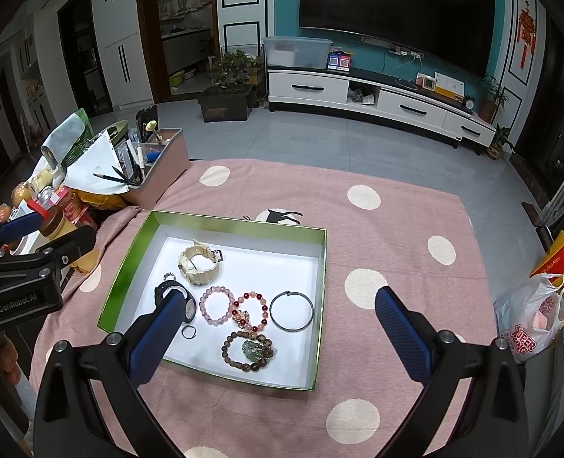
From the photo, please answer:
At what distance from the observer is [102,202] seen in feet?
1.18

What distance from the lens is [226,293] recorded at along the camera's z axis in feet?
1.04

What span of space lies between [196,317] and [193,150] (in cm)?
132.6

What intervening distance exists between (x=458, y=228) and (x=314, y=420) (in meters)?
0.46

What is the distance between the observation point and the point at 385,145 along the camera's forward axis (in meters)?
1.41

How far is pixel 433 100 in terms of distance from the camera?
1.24 m

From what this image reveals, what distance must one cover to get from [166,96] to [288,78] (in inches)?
65.03

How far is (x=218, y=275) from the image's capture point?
1.106 ft

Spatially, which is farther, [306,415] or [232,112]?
[232,112]

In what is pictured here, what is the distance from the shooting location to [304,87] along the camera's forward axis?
4.752 feet

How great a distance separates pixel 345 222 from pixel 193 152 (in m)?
1.25

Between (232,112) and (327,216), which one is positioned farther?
(232,112)

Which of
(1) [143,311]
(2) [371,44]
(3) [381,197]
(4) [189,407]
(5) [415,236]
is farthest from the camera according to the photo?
(2) [371,44]

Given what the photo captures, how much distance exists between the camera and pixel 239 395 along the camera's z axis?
9.08 inches

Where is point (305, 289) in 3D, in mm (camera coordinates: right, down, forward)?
(35, 88, 325)

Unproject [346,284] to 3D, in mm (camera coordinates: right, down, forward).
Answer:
(98, 84, 331)

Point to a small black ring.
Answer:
[189, 332]

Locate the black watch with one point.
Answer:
(160, 291)

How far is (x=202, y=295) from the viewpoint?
0.32m
